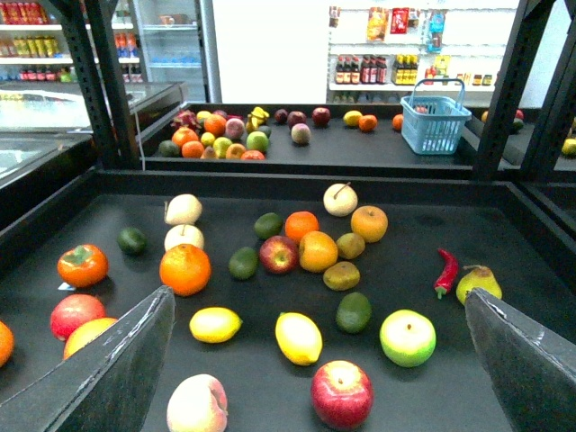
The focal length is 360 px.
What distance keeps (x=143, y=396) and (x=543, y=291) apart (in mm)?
833

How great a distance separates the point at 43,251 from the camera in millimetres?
809

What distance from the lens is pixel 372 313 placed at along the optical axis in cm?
65.5

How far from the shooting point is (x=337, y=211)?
95.4 centimetres

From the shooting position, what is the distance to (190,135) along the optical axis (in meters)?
1.428

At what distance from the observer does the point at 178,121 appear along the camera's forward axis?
1.580 meters

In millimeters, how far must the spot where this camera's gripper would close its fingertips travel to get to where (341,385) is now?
407

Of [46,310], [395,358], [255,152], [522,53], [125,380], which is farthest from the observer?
[255,152]

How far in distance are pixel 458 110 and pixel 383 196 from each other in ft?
2.387

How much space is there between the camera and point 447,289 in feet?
2.242

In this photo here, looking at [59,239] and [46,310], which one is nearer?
[46,310]

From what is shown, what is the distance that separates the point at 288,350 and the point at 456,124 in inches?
47.55

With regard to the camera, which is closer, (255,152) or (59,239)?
(59,239)

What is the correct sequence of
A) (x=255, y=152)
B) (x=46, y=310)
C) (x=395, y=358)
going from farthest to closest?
(x=255, y=152), (x=46, y=310), (x=395, y=358)

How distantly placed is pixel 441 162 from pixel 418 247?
0.678 metres

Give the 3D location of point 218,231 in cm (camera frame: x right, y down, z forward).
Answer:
(-17.6, 2.8, 90.0)

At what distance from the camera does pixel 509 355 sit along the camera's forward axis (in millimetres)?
82

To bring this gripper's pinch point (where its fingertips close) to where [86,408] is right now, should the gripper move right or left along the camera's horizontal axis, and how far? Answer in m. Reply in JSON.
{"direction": "left", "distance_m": 0.044}

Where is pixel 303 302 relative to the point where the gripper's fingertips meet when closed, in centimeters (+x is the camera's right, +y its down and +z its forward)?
(2.1, 13.3, 57.7)

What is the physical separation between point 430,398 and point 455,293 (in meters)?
0.250

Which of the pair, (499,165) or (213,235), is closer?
(213,235)

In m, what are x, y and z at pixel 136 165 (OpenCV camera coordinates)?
(-0.473, -0.173, 1.108)

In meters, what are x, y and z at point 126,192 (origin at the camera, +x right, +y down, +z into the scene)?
(-0.486, -0.086, 1.070)

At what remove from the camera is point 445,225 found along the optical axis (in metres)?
0.917

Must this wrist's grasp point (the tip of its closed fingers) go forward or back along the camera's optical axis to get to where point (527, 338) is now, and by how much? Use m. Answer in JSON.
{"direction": "back", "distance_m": 0.023}

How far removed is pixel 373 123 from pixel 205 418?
1.584 m

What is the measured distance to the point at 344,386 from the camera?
45.5 centimetres
